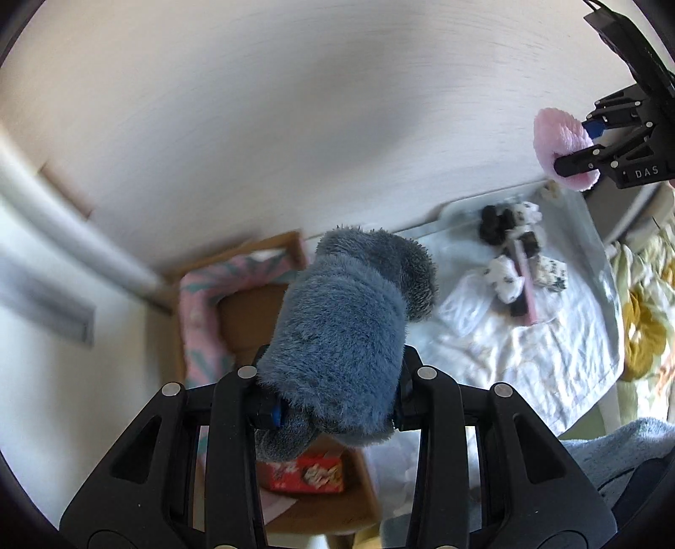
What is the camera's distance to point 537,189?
36.7 cm

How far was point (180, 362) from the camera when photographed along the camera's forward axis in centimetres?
25.3

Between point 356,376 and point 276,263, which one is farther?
point 276,263

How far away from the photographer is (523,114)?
20.7 centimetres

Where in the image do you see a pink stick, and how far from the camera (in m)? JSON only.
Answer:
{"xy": [527, 287], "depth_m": 0.308}

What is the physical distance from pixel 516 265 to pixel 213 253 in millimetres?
441

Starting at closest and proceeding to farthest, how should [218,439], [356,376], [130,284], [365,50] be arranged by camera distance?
1. [218,439]
2. [356,376]
3. [365,50]
4. [130,284]

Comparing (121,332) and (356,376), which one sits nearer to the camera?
(356,376)

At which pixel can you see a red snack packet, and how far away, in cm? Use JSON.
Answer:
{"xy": [308, 473], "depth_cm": 24.3}

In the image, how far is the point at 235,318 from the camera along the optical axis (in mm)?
354

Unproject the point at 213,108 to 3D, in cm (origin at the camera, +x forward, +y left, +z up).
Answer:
(15.8, 9.9, 13.0)

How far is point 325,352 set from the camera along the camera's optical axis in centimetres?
7.9

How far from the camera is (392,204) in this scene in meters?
0.326

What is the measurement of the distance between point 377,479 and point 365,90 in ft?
1.375

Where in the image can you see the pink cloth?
(557, 139)

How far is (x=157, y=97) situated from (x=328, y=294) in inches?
7.88

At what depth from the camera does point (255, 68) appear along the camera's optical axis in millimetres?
139

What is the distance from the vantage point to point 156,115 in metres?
0.142

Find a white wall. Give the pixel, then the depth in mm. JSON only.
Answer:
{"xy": [295, 106], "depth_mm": 180}

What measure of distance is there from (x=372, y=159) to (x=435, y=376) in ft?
0.758

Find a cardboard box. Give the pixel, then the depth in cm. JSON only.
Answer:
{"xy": [245, 308], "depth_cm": 35.9}

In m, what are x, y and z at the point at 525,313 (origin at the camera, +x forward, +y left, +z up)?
(0.301, -0.275, -0.061)

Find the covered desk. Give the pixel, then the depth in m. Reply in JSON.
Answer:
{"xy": [506, 351], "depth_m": 0.291}
